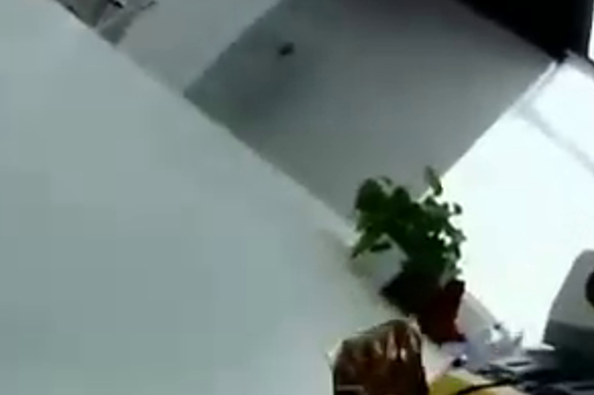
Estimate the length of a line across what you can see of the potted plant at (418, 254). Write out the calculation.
Physical size ~ 29.4 cm
Edges: (352, 252), (460, 256)
Size in pixels = sqrt((460 - 352)**2 + (256 - 252)**2) = 108 px
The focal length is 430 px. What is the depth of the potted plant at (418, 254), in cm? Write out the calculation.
Depth = focal length * physical size / size in pixels = 430 * 29.4 / 108 = 117.1 cm
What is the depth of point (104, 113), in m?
0.506
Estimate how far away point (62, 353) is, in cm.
18.2
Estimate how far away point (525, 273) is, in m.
2.421
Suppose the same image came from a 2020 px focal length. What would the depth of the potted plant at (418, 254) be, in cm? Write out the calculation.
Depth = focal length * physical size / size in pixels = 2020 * 29.4 / 108 = 549.9 cm
